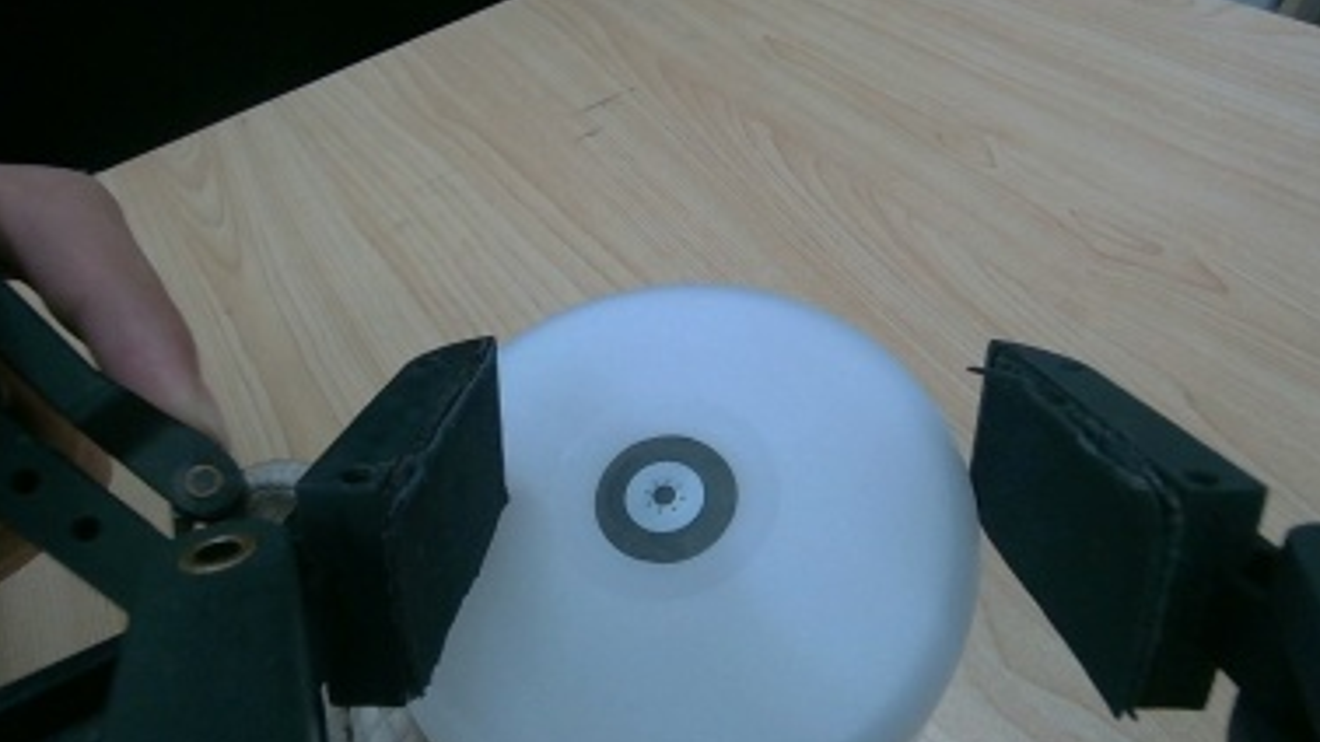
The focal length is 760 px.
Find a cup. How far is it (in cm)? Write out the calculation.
Pixel: (705, 502)
Edges: (502, 525), (975, 525)
Span in pixels = 975 - 502 = 473 px
Actual span ~ 5.5 cm
Depth = focal length * actual span / span in pixels = 760 * 5.5 / 473 = 8.8 cm
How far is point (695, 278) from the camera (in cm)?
30.0
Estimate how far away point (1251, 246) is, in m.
0.276
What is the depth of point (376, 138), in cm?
39.6
